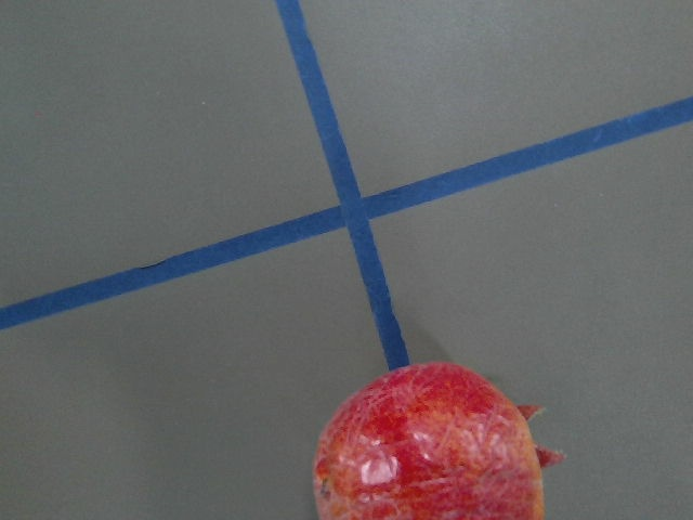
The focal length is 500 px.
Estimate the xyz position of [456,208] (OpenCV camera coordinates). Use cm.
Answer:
(4.8, -2.2, 21.8)

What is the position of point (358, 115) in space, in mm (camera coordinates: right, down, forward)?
(5, -64, 223)

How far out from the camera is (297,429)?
221mm

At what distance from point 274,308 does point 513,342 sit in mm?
106

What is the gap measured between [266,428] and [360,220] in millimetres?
101

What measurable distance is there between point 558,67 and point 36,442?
29.0cm

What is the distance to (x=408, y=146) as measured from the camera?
221mm

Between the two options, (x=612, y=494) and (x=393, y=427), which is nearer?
(x=393, y=427)

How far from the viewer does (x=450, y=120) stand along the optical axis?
219 millimetres

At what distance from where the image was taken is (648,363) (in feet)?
0.692

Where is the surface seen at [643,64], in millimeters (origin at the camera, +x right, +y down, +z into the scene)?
(127, -83, 213)

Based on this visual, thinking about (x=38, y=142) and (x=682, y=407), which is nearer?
(x=682, y=407)

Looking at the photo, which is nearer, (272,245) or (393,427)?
(393,427)

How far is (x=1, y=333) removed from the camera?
0.763ft

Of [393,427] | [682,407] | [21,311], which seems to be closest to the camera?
[393,427]

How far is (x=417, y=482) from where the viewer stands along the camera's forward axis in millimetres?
150

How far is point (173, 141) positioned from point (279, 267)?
76 mm

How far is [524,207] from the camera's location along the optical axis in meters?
0.216

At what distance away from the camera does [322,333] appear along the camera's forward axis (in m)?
0.222

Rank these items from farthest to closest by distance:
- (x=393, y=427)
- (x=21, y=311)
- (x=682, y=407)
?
(x=21, y=311) > (x=682, y=407) > (x=393, y=427)

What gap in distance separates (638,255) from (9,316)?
28.4cm

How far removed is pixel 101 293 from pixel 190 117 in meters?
0.090

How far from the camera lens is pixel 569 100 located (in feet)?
0.707
